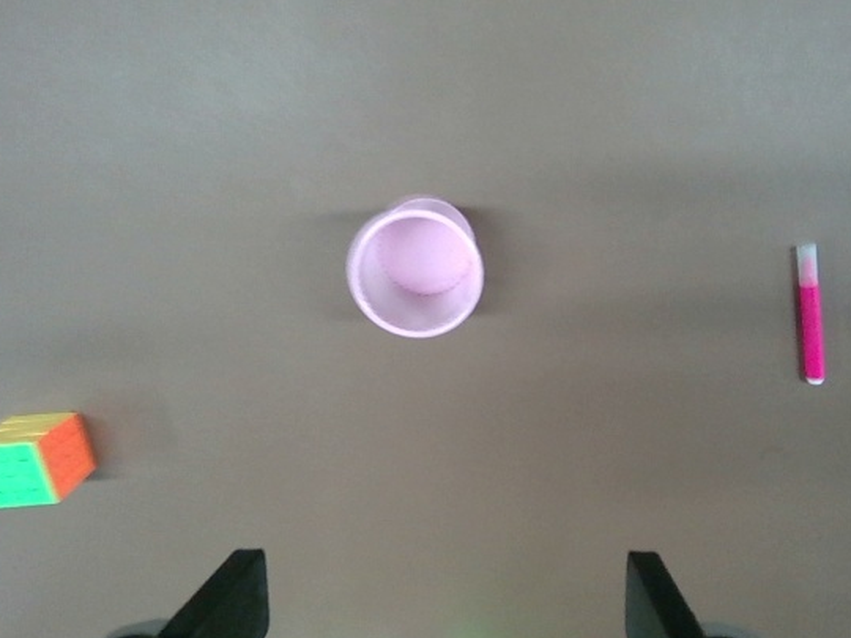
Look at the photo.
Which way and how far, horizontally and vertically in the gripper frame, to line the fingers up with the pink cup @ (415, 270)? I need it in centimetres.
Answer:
4.7 centimetres left, then 10.5 centimetres up
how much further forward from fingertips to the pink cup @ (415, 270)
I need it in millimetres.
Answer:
about 345 millimetres
